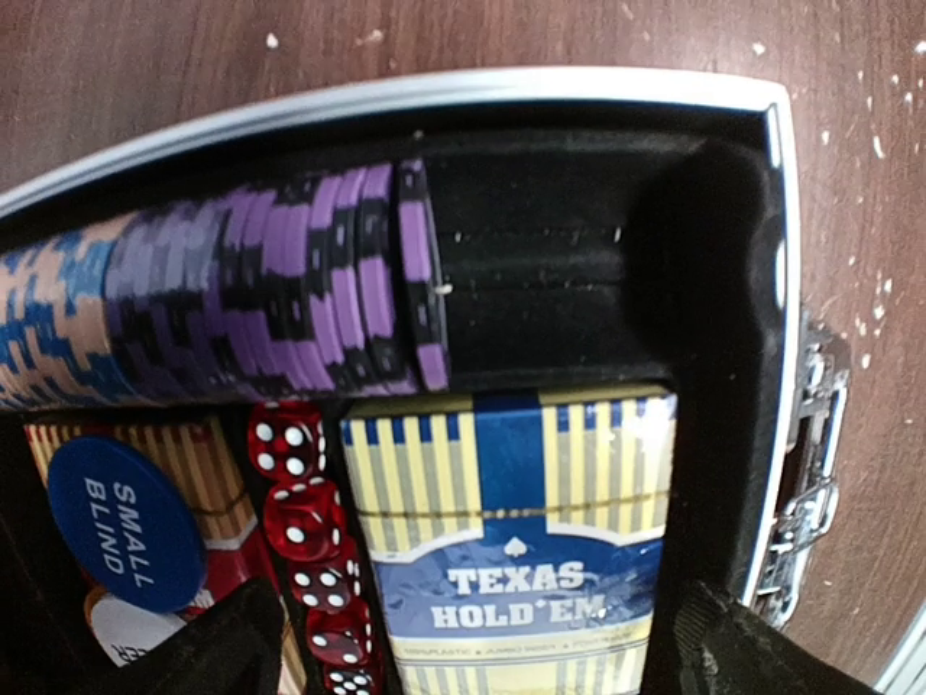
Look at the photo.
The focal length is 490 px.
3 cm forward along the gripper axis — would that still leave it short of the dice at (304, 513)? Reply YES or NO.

NO

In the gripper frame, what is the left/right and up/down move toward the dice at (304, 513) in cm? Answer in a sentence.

In the plane perpendicular to the gripper's axis, the tool must move to align with the dice at (304, 513) by 3.9 cm left and 1.6 cm up.

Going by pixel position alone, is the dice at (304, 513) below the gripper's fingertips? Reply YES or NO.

NO.

